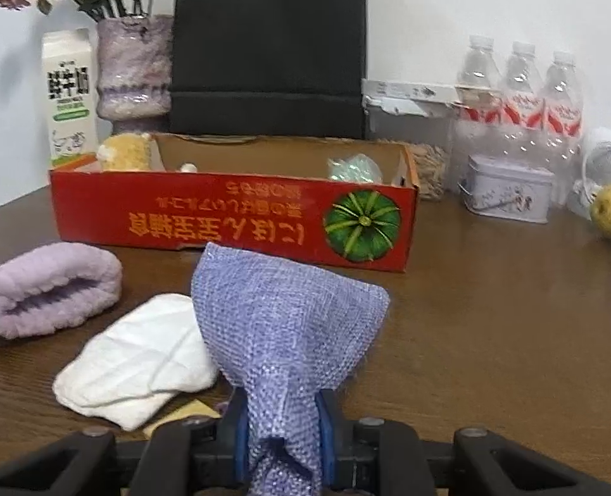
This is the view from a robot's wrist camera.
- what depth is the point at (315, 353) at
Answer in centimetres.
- 14.2 centimetres
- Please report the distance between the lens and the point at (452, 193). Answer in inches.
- 24.6 inches
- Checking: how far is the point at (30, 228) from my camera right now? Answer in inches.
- 18.1 inches
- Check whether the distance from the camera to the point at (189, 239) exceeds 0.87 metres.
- No
